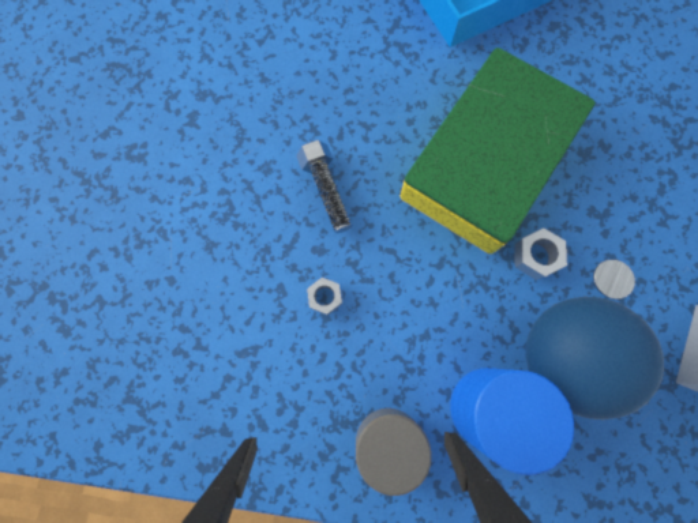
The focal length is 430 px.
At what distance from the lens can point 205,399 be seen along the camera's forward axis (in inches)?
9.97

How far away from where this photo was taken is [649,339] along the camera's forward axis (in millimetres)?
200

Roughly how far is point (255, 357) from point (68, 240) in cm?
14.5

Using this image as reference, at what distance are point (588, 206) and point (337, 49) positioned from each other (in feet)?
0.66

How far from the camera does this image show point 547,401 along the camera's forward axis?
7.85 inches

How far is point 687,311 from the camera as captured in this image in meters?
0.26

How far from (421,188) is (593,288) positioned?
125 millimetres

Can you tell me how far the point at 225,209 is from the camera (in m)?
0.28

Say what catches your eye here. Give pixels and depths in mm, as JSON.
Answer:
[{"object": "nut", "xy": [316, 289], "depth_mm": 259}, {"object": "ball", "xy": [596, 356], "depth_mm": 197}, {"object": "cylinder", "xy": [391, 452], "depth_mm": 216}, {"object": "sponge", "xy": [495, 150], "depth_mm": 250}, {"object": "bolt", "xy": [316, 165], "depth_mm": 270}, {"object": "coin", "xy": [614, 279], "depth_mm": 263}]

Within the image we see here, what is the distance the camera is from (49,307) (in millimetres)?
267

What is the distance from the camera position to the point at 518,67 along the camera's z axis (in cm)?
26.2

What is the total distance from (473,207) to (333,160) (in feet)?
0.33

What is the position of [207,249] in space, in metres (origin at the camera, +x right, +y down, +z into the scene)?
(-0.090, -0.007, 0.273)

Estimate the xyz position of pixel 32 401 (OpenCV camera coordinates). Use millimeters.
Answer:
(-188, 83, 255)

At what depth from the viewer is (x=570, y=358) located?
20.3 cm

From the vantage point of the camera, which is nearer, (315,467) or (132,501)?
(315,467)

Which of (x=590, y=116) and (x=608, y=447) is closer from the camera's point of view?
(x=608, y=447)

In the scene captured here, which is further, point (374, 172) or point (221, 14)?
point (221, 14)
